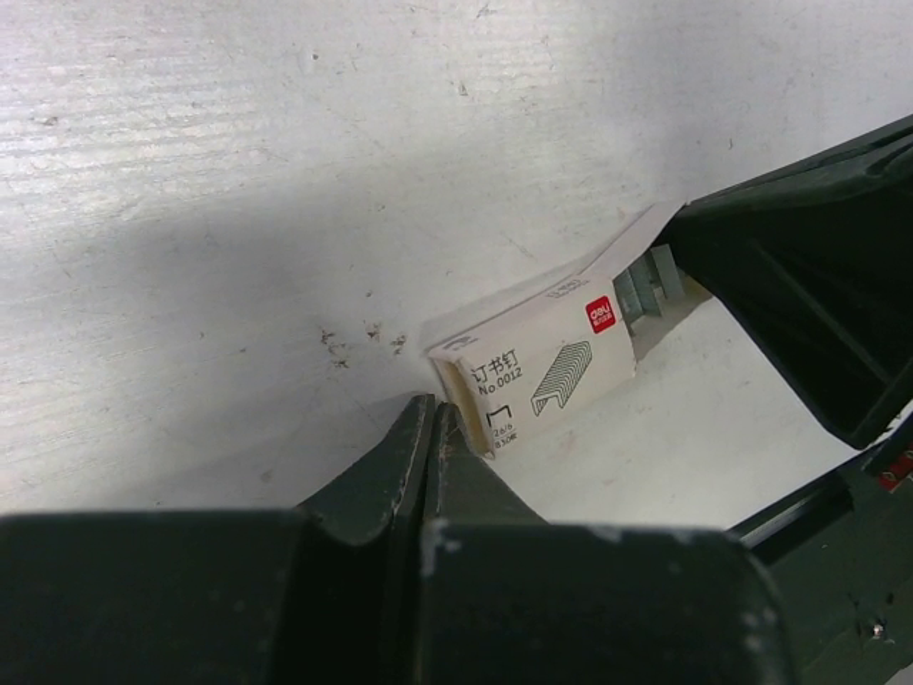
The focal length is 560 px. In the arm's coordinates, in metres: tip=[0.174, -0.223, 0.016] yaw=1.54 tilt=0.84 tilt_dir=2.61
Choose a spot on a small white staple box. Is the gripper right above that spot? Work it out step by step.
Small white staple box: pixel (524, 370)
Spot straight below the gripper: (428, 409)
Gap right in the image ≈ 0.018 m
Gap up in the image ≈ 0.013 m
Image right, in the arm's axes = (cos(yaw), sin(yaw)) = (cos(1.54), sin(1.54)) = (0.031, 1.000)
Image up, in the arm's axes = (-sin(yaw), cos(yaw)) = (-1.000, 0.031)
Move = gap right × image right + gap up × image up = 0.018 × (0.031, 1.000) + 0.013 × (-1.000, 0.031) = (-0.012, 0.018) m
Target = tip + move = (0.174, -0.223) + (-0.012, 0.018) = (0.162, -0.205) m
Length of the move = √((-0.012)² + 0.018²) = 0.022 m
Lined up (within 0.02 m)? 0.022 ≥ 0.02, so no
